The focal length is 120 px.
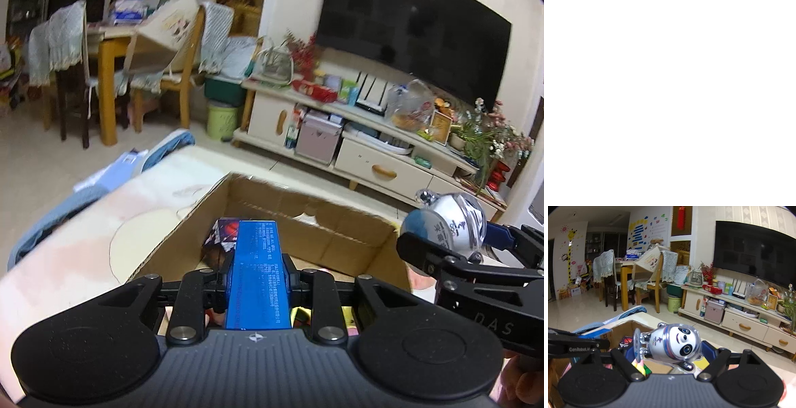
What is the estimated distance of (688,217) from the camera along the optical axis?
50.27 inches

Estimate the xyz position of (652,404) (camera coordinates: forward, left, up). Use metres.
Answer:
(0.040, 0.009, -0.040)

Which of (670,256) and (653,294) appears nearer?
(670,256)

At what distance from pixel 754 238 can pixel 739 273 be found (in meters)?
0.52

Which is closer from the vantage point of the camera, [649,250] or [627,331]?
[627,331]

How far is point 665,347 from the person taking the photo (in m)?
0.10

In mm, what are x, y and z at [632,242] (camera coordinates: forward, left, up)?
(2211, 898, 1685)

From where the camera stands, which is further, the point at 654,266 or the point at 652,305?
the point at 652,305

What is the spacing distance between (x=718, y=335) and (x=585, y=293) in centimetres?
316.6

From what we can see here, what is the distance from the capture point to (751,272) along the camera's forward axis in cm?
104.6

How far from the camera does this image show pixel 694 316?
4.585 feet

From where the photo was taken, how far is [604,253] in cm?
119.7

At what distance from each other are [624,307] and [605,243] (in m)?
3.43

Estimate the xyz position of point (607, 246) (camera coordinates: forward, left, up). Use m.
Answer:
(3.257, 2.370, 2.530)

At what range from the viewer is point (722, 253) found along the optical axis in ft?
3.88

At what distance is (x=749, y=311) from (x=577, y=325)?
2.09 meters

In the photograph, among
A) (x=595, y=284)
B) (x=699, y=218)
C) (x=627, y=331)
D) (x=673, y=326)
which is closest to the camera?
(x=673, y=326)

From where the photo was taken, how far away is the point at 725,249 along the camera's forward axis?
114.2 cm

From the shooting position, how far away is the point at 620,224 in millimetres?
2804

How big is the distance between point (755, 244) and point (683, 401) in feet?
5.04

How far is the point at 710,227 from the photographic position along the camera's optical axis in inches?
46.03

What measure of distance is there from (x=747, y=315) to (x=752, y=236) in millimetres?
943

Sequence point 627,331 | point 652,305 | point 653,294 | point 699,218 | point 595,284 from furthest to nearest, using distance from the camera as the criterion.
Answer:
point 595,284
point 653,294
point 652,305
point 699,218
point 627,331
